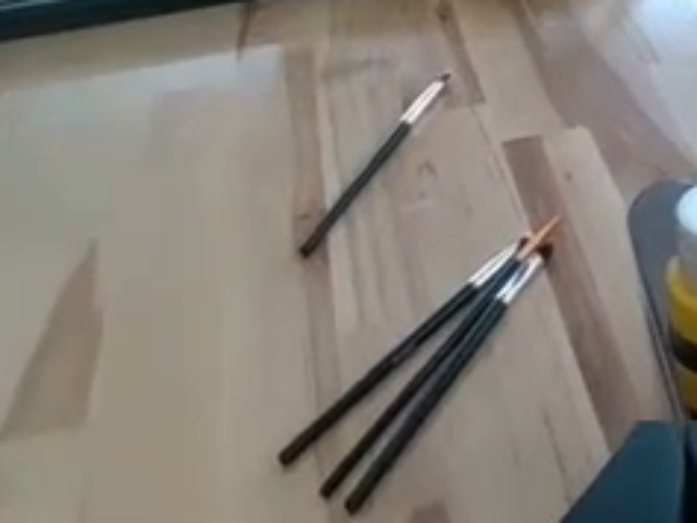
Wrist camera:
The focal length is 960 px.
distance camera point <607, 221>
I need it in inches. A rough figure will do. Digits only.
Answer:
16
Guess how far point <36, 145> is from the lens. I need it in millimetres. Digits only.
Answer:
562
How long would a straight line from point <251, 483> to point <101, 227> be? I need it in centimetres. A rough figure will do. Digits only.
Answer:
19
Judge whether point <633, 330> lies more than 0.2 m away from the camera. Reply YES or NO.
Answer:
YES.
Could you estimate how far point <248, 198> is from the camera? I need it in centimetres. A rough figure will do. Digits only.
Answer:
48
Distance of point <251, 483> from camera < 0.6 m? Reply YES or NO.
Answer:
YES.
